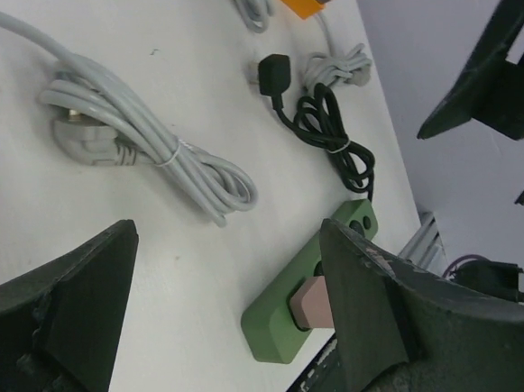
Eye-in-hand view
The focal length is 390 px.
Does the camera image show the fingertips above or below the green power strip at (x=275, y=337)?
above
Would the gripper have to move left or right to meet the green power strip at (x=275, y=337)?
right
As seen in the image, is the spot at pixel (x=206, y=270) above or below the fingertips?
below
